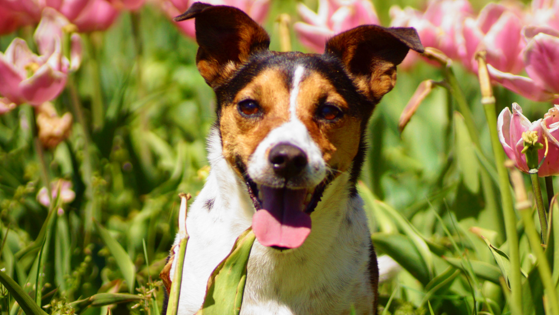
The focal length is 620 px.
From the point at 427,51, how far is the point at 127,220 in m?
2.03

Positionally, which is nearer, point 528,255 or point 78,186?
point 528,255

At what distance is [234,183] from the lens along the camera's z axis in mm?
2192

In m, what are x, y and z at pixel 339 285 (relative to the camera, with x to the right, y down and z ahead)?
(0.21, 0.45, 2.15)

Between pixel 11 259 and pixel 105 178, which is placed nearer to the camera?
pixel 11 259

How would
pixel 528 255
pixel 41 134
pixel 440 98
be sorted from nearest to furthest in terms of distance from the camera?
1. pixel 528 255
2. pixel 41 134
3. pixel 440 98

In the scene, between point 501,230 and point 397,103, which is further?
point 397,103

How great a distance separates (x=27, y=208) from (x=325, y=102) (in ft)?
5.50

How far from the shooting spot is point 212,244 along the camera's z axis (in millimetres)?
2205

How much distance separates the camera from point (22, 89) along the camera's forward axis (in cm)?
259

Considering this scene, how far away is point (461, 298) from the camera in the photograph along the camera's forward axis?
8.60ft

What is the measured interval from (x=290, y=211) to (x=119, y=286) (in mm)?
1037

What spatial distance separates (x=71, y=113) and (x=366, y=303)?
8.17 feet

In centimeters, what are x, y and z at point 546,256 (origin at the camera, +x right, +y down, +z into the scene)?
(73, 27, 165)

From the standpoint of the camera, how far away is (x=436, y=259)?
2.65 meters

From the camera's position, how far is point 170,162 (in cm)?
401

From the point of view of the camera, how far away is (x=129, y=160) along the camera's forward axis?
12.1ft

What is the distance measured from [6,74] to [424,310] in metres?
1.92

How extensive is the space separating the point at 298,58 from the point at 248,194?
1.78 ft

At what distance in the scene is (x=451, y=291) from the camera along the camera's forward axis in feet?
8.81

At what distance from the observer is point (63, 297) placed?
95.9 inches

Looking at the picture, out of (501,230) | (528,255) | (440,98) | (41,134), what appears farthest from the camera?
(440,98)

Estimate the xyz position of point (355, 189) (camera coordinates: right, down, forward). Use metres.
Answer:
(0.29, 0.12, 2.38)
